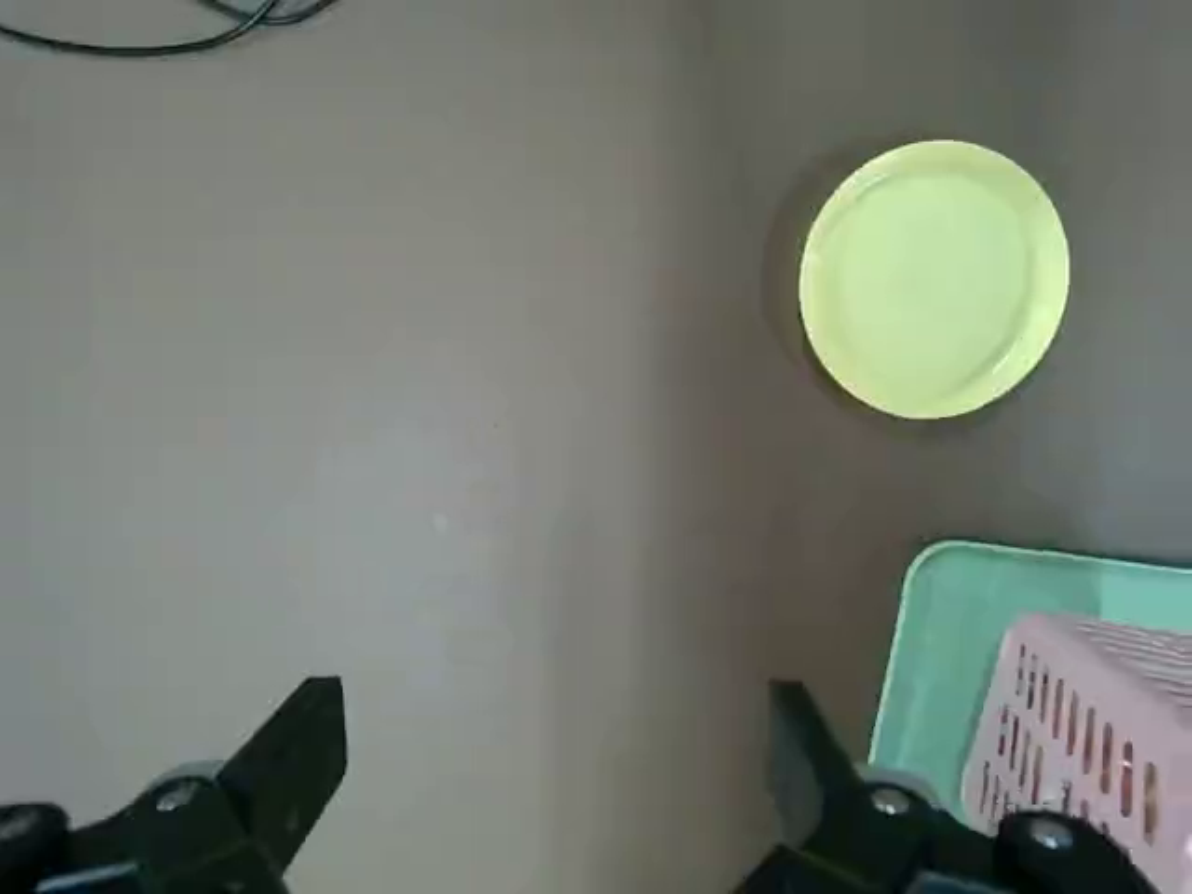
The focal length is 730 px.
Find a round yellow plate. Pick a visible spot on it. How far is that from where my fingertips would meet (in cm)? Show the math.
Where the fingertips would meet: at (560, 691), depth ≈ 15.6 cm
Round yellow plate: at (934, 274), depth ≈ 50.6 cm
Ahead = object depth − fingertip depth = 50.6 − 15.6 = 35.0 cm
Right of the fingertips ≈ 24.4 cm
Down from the fingertips ≈ -17.9 cm
Total distance = √(ahead² + right² + down²) = √(35.0² + 24.4² + (-17.9)²) = 46.3 cm
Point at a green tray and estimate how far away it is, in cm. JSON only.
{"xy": [965, 591], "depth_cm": 54.0}
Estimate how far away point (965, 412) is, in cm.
52.3
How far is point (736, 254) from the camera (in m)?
0.505
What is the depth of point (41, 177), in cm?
49.0
